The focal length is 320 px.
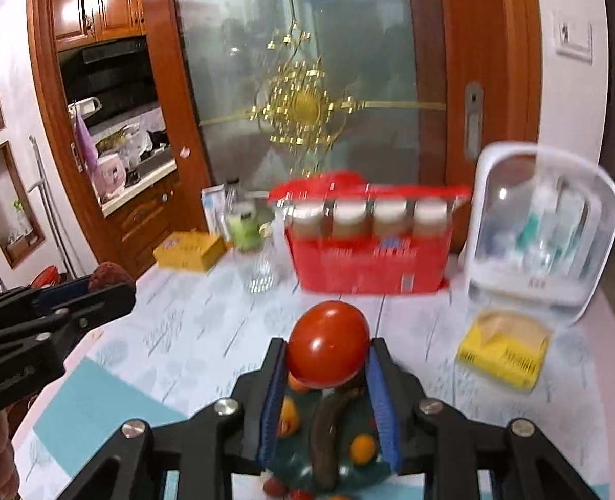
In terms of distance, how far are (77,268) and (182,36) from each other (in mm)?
1411

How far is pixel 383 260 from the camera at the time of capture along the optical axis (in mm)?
530

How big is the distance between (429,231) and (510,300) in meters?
0.194

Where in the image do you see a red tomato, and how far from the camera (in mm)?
(328, 343), 107 mm

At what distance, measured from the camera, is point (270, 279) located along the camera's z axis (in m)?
0.659

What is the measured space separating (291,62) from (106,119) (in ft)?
5.756

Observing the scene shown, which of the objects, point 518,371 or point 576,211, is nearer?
point 518,371

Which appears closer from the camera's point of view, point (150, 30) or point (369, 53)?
point (369, 53)

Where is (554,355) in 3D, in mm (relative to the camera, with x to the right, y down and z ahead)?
(420, 176, 386)

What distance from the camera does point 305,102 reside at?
2.074 feet

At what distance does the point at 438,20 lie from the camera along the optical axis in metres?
0.442

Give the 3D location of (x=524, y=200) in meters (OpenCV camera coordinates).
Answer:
(0.386, -0.094, 0.457)

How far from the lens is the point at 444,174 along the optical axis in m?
0.613

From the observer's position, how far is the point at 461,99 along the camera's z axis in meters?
0.503

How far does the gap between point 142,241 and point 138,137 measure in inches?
24.62

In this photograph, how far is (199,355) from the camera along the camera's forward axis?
0.527 metres

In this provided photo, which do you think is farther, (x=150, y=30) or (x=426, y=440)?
(x=150, y=30)

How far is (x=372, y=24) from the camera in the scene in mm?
497
